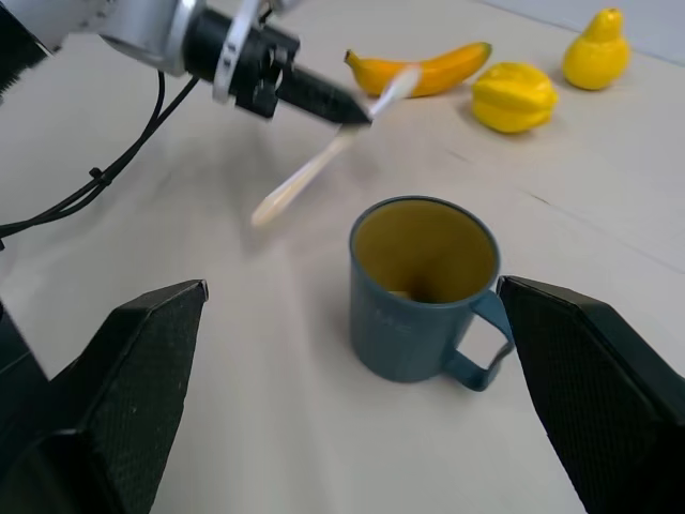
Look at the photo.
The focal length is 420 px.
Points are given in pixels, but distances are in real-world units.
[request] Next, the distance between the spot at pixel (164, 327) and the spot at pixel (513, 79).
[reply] 424 millimetres
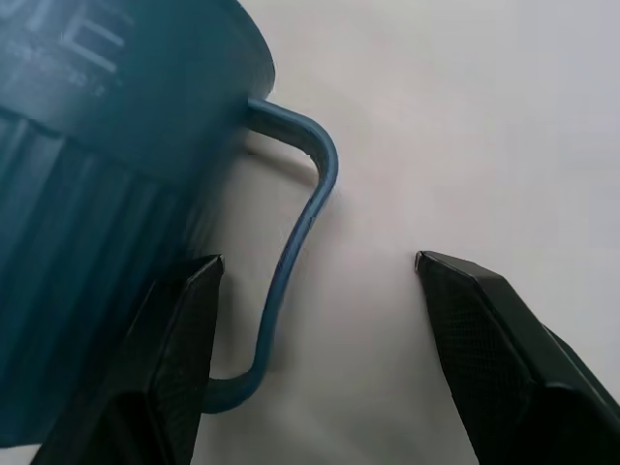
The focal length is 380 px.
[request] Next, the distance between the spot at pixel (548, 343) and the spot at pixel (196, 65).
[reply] 82 millimetres
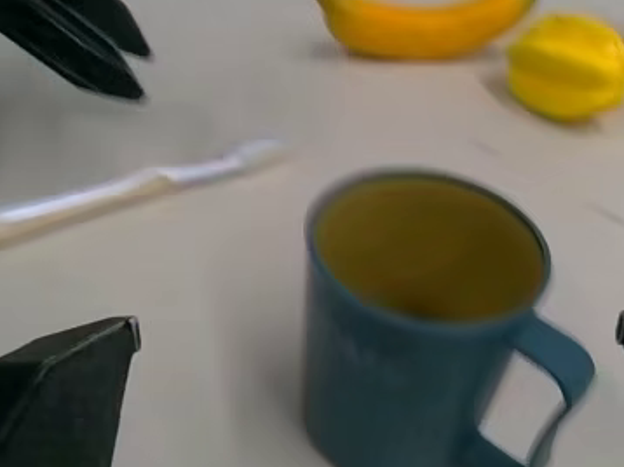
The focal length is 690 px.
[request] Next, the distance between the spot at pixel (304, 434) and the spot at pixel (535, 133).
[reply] 267 millimetres
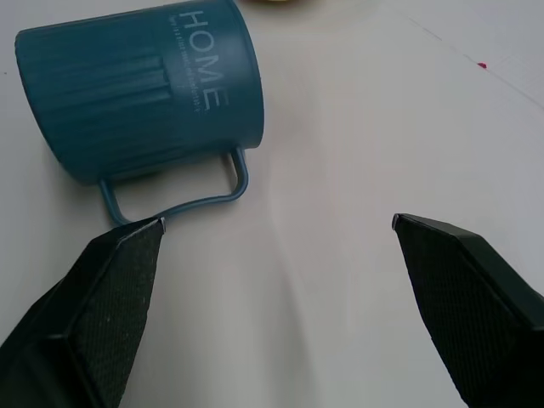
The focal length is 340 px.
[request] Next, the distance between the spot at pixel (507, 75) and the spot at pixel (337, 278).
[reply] 220 millimetres
